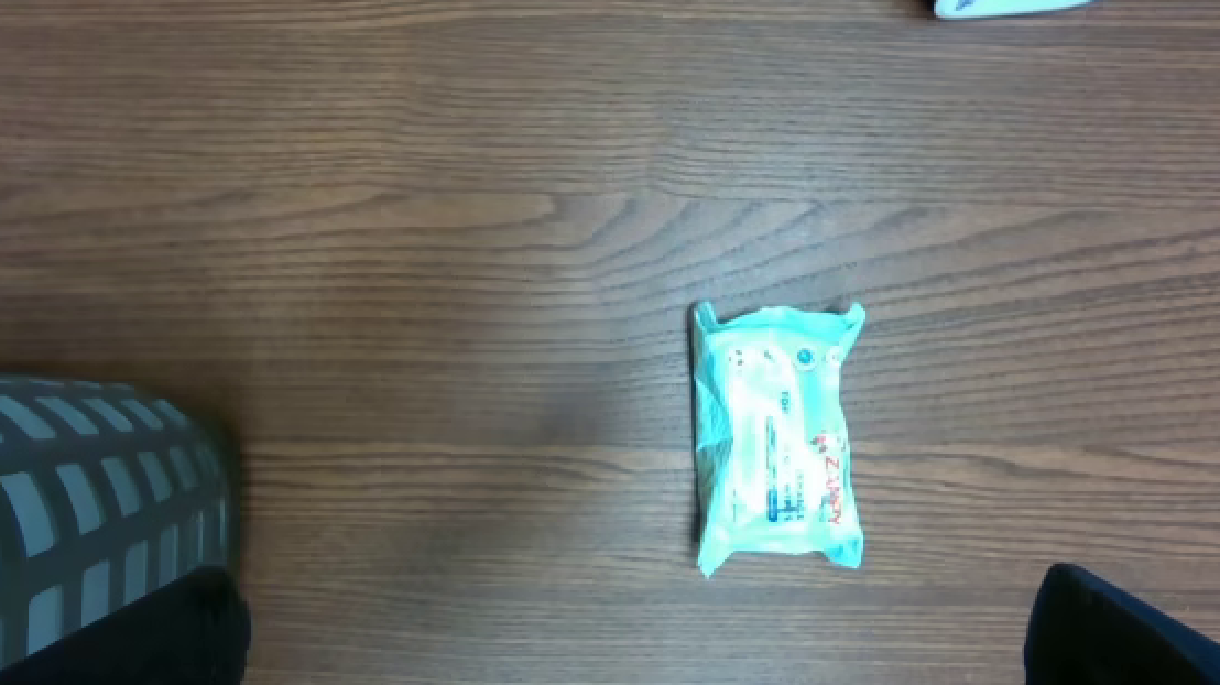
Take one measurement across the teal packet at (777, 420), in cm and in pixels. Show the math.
Real size ≈ 11.4 cm
Edges: (776, 552), (778, 310)
Size in the image = sqrt((778 - 776)^2 + (552 - 310)^2) = 242 px
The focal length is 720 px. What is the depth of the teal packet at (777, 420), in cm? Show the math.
Depth = focal length * real size / size in the image = 720 * 11.4 / 242 = 33.9 cm
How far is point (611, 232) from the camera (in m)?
0.352
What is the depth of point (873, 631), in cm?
36.0
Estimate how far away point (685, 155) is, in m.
0.352
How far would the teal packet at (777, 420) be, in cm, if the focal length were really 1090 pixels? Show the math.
Depth = focal length * real size / size in the image = 1090 * 11.4 / 242 = 51.3 cm
